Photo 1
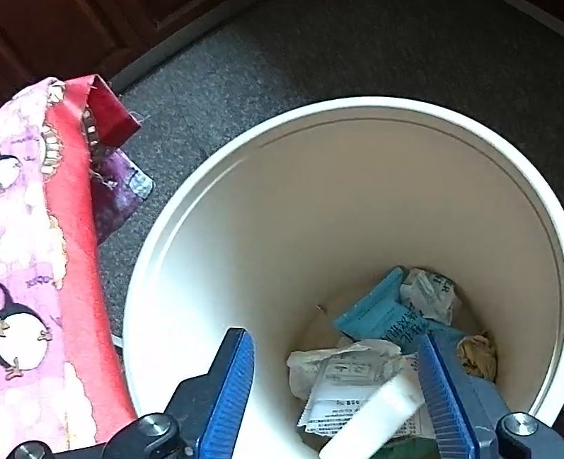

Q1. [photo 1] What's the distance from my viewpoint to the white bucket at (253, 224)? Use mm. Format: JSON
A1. {"value_mm": 352}

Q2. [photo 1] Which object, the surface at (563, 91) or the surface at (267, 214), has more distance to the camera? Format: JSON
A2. {"value": "surface at (563, 91)"}

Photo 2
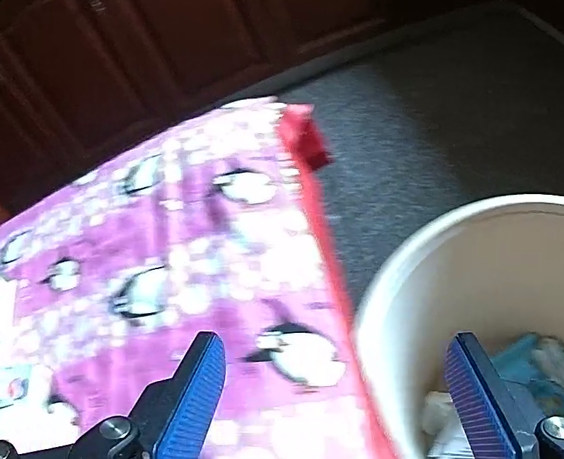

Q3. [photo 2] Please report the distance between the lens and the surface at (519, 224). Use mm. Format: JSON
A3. {"value_mm": 332}

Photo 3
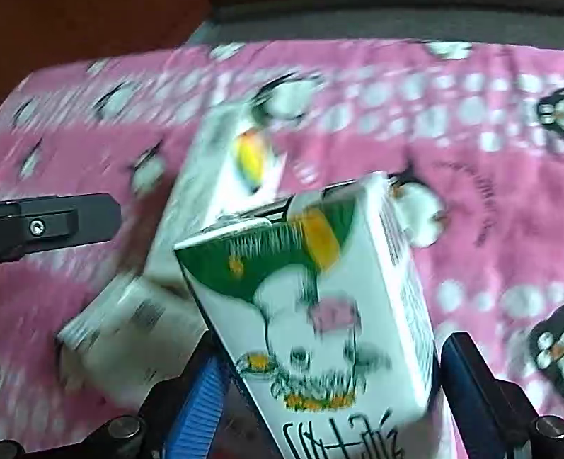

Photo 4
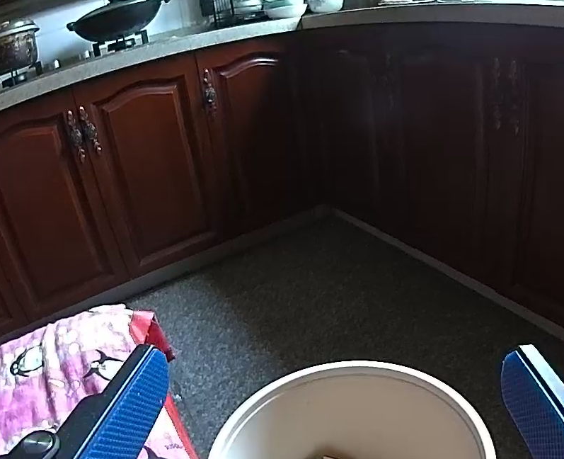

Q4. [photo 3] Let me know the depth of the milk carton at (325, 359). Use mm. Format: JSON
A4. {"value_mm": 95}

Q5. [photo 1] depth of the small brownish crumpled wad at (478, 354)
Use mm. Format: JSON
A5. {"value_mm": 363}

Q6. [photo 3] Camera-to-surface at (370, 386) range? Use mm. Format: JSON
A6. {"value_mm": 94}

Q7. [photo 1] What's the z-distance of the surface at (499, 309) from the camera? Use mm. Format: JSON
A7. {"value_mm": 337}

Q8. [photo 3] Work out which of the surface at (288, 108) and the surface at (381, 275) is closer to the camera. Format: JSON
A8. {"value": "surface at (381, 275)"}

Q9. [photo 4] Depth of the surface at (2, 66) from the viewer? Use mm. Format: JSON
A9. {"value_mm": 1168}

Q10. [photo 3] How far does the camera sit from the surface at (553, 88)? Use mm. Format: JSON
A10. {"value_mm": 214}

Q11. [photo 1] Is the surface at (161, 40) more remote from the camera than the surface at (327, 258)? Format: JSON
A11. {"value": true}

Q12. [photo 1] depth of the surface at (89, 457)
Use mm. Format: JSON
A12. {"value_mm": 75}

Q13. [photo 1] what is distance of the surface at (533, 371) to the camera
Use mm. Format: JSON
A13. {"value_mm": 210}

